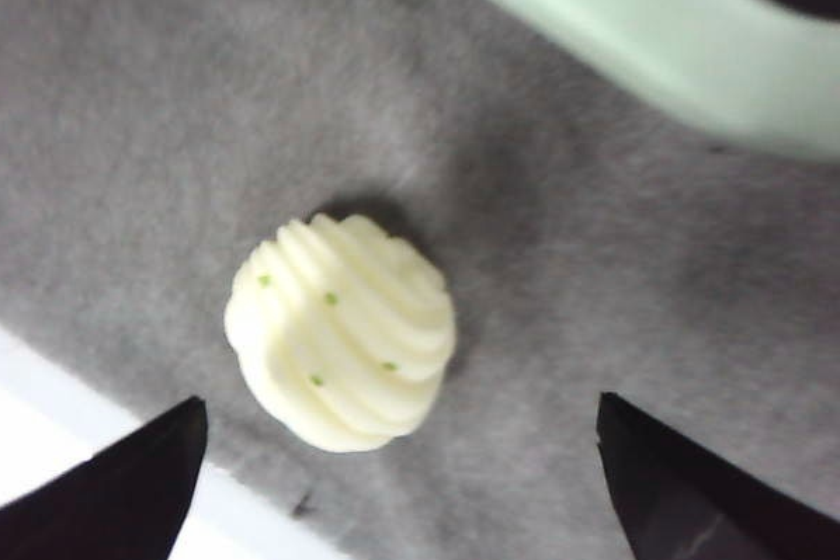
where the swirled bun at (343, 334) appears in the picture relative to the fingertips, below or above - Above.
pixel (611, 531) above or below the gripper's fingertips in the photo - Below.
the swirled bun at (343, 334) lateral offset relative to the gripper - 0.5 inches to the left.
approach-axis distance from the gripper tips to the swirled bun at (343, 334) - 0.6 inches.
